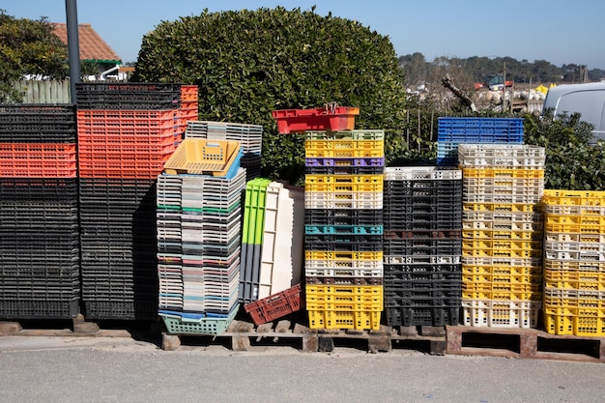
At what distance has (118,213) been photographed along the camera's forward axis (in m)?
7.26

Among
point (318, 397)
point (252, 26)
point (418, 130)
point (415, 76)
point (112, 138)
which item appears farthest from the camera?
point (415, 76)

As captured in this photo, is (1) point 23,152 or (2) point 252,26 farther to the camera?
(2) point 252,26

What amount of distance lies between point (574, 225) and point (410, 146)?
22.7 feet

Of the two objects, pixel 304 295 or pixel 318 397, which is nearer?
pixel 318 397

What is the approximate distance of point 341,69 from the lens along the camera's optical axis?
972 centimetres

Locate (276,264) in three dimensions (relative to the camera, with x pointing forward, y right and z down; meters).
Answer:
(7.23, -0.27, 0.66)

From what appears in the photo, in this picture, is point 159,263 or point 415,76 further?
point 415,76

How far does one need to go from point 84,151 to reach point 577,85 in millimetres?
10904

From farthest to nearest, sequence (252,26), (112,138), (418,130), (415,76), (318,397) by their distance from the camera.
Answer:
(415,76) > (418,130) > (252,26) > (112,138) > (318,397)

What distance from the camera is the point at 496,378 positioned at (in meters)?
6.30

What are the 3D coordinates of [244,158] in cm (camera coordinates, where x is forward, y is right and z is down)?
(807, -67, -50)

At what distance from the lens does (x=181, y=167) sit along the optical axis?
6945mm

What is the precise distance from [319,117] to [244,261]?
1.71 meters

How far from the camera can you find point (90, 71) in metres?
27.6

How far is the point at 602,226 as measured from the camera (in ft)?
21.7

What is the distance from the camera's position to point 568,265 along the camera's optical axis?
6.67 meters

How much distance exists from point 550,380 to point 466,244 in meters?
1.50

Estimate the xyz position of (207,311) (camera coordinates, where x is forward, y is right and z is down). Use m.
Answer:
(6.88, -0.95, 1.10)

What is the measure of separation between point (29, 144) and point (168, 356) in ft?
8.71

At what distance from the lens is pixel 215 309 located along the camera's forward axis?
6.86 metres

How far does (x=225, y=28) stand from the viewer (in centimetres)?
984

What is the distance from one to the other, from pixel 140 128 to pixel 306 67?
3292 mm
